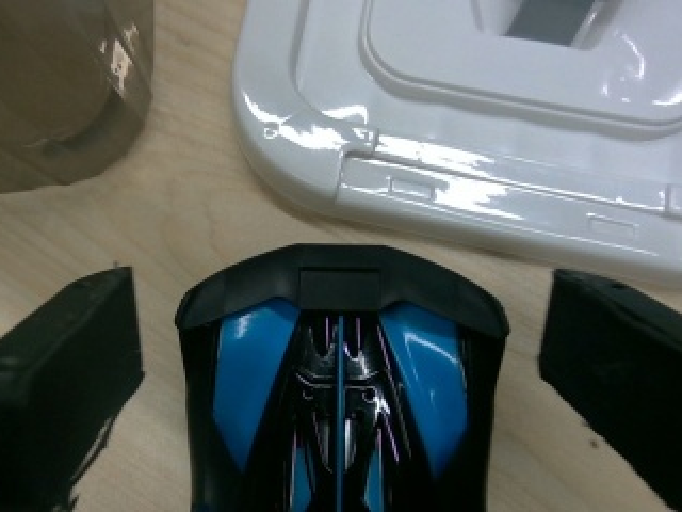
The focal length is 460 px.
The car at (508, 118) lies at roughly 14 centimetres from the camera.
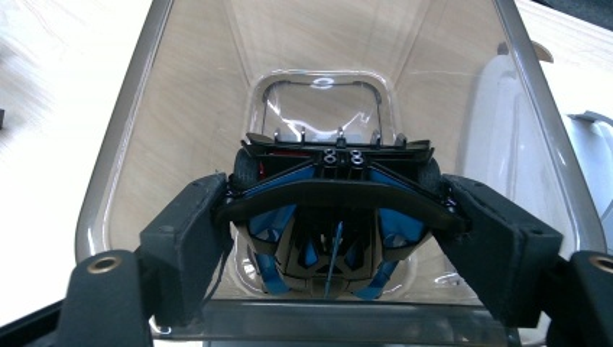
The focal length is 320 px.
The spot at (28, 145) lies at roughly 26 centimetres from the camera.
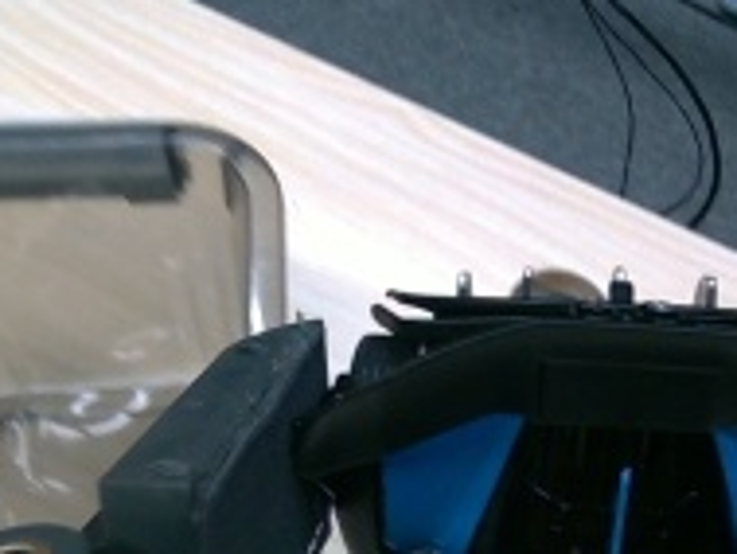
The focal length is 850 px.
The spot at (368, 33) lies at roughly 151 centimetres from the camera.
